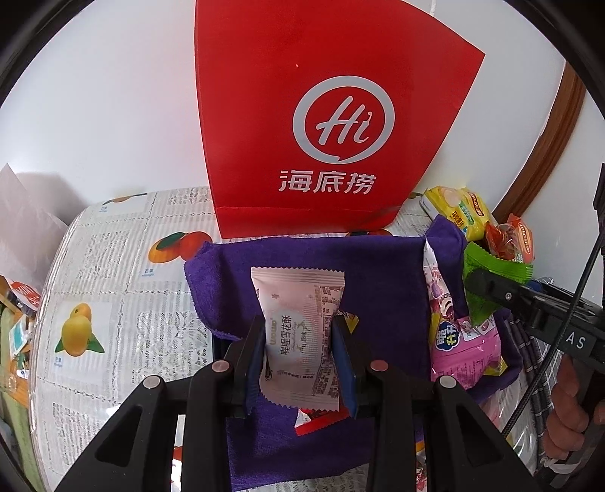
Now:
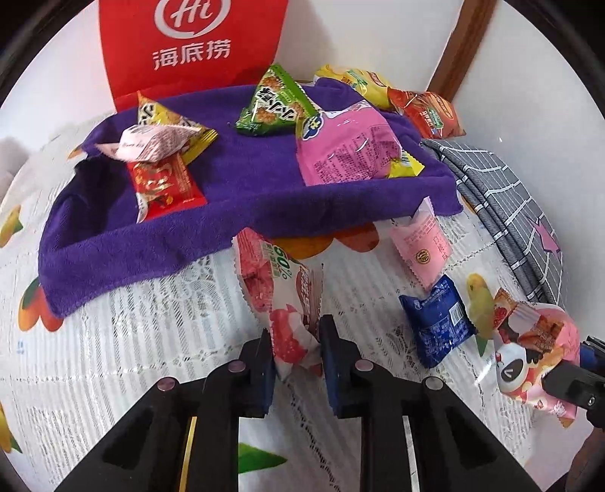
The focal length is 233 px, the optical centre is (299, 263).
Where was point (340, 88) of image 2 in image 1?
[457, 240]
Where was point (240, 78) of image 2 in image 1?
[370, 216]
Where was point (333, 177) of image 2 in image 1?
hidden
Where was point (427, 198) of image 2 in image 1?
[500, 387]
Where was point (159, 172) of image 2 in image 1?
hidden
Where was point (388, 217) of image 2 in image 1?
hidden
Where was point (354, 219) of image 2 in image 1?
hidden
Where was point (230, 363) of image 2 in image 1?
on the gripper
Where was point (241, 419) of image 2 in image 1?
out of view
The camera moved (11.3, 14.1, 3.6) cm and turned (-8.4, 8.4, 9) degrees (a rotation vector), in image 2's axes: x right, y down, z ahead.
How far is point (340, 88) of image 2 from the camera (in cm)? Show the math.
In image 1: (457, 240)
Lens distortion: too large to triangulate
Depth by eye: about 25.7 cm
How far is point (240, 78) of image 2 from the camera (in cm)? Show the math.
In image 1: (370, 216)
Lens distortion: too large to triangulate
Depth by eye: about 23.0 cm
